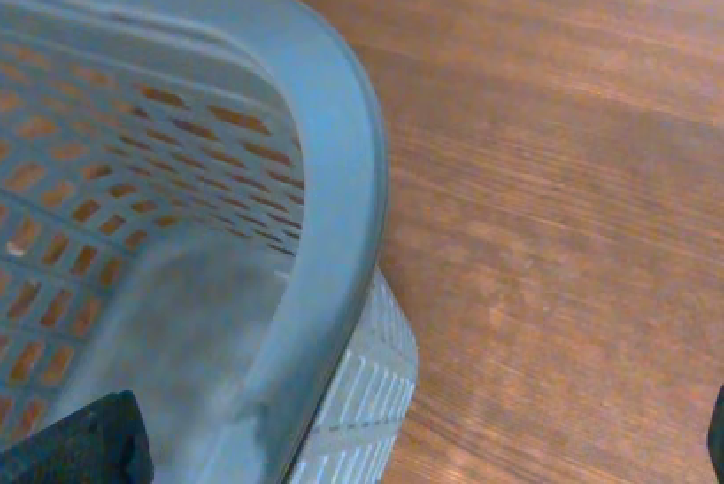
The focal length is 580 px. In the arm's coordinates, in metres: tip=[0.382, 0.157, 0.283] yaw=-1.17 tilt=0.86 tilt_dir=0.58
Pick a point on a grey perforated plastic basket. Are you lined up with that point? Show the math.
Grey perforated plastic basket: pixel (121, 114)
Going straight down, the gripper lands at: (528, 442)
Offset right in the picture ≈ -0.157 m
Offset up in the picture ≈ 0.130 m
Picture right, in the arm's axes = (cos(yaw), sin(yaw)) = (cos(-1.17), sin(-1.17)) = (0.390, -0.921)
Picture up, in the arm's axes = (-sin(yaw), cos(yaw)) = (0.921, 0.390)
Move = offset right * picture right + offset up * picture up = -0.157 * (0.390, -0.921) + 0.130 * (0.921, 0.390) = (0.059, 0.195) m
New position = tip + move = (0.382, 0.157) + (0.059, 0.195) = (0.441, 0.352) m
Distance to move = sqrt(0.059^2 + 0.195^2) = 0.204 m
Lined up (within 0.02 m)? 0.204 >= 0.02, so no
